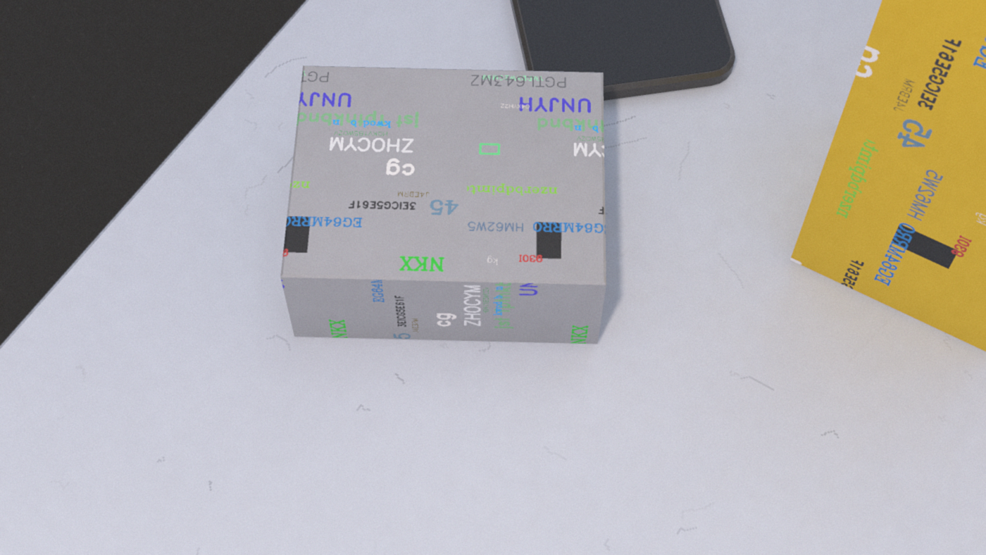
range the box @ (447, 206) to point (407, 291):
3.1 centimetres
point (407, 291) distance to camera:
48.2 centimetres
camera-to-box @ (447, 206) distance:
48.8 centimetres
